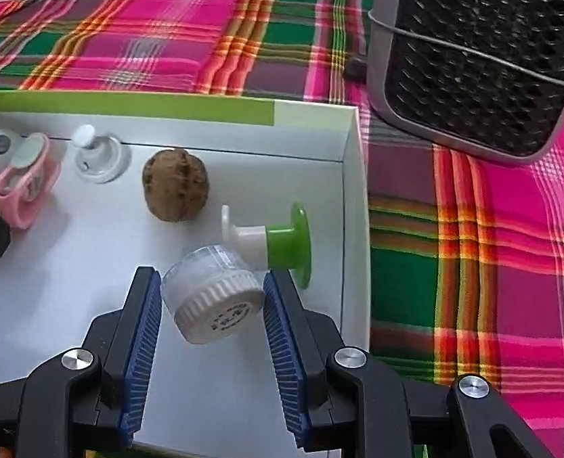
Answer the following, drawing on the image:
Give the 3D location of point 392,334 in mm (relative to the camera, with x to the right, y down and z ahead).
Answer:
(44, 42, 158)

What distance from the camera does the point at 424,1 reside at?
158 millimetres

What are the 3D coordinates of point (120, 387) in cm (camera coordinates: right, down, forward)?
(-3.0, 3.2, 7.3)

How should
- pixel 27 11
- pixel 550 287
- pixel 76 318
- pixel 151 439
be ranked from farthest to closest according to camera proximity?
pixel 27 11 → pixel 550 287 → pixel 76 318 → pixel 151 439

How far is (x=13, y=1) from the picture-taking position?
1.085ft

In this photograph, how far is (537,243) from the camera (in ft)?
0.60

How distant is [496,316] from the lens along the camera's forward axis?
0.534 ft

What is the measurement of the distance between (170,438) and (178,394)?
1.7cm

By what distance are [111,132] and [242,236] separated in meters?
0.10

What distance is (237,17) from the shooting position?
29.7 cm

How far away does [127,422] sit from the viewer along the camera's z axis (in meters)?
0.07

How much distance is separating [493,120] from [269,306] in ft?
0.49

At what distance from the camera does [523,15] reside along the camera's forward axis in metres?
0.14

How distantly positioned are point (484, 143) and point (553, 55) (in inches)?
2.36

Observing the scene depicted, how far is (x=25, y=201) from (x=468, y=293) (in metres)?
0.20

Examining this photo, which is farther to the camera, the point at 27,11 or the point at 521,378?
the point at 27,11

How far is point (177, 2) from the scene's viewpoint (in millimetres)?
312

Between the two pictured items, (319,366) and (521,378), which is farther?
(521,378)

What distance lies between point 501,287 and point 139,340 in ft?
0.51

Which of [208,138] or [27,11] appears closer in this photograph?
[208,138]

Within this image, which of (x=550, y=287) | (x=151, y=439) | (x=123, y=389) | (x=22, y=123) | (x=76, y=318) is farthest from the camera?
(x=22, y=123)

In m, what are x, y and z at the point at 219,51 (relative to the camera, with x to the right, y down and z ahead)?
(-0.040, -0.120, 0.262)

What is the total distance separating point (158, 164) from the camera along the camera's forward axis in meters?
0.17
